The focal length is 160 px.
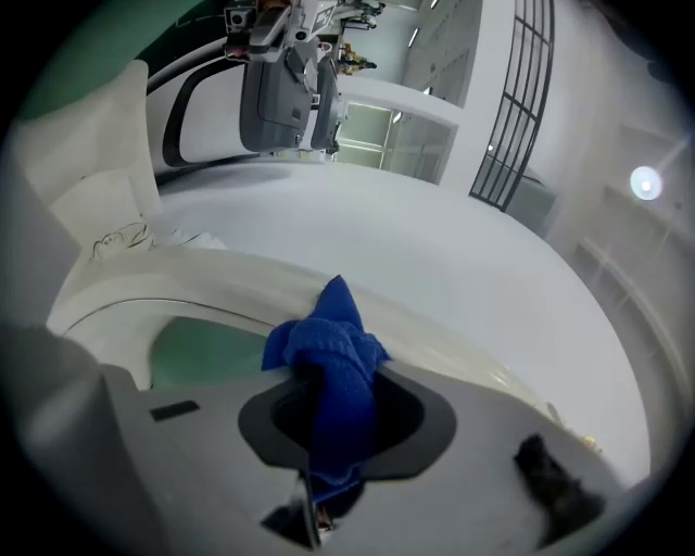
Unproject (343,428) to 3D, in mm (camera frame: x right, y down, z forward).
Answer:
(-4, 83, 71)

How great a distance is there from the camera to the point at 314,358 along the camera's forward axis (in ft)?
0.265

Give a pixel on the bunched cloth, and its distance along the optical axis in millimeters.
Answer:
[327, 349], 82 millimeters

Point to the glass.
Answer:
(201,353)

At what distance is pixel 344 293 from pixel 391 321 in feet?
0.129

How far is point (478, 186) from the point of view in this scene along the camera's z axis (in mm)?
1802

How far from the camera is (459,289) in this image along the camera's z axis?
21.3 cm

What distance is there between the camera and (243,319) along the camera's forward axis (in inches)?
4.96

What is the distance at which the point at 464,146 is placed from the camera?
4.452 feet

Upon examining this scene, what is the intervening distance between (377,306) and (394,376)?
51 millimetres

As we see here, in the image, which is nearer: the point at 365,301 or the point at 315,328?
the point at 315,328

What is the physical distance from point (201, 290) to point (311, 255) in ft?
0.437

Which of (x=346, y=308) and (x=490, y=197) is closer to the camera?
(x=346, y=308)

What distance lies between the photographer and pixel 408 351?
9.7 centimetres

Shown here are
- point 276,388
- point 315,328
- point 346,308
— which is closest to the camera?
point 276,388

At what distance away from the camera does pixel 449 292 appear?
0.664 feet

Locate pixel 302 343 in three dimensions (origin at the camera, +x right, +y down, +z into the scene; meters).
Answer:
(-0.026, 0.036, 0.083)

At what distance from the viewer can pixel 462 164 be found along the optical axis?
150.9 cm

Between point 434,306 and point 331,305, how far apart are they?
0.129m
